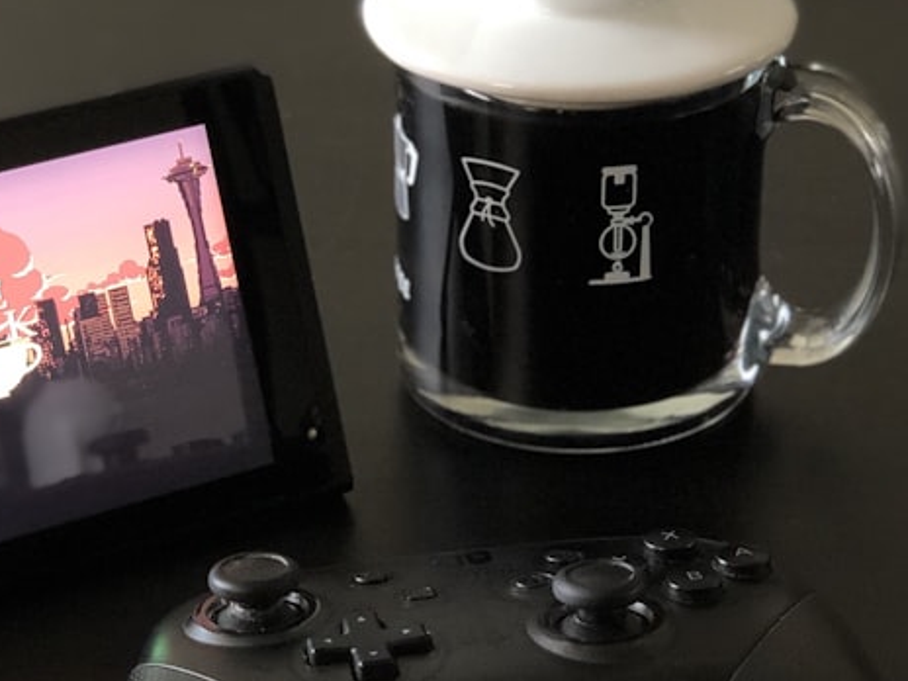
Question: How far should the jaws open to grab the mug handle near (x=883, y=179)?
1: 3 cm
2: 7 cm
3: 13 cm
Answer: 1: 3 cm

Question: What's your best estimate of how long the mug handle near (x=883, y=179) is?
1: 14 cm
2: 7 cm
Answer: 2: 7 cm

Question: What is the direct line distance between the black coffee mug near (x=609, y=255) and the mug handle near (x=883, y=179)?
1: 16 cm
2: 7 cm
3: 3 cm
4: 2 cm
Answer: 2: 7 cm

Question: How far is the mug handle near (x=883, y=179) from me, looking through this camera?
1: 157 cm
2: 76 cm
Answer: 2: 76 cm

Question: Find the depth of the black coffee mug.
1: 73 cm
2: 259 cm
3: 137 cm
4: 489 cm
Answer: 1: 73 cm

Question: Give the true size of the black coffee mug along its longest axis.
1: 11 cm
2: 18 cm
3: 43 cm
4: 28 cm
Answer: 1: 11 cm

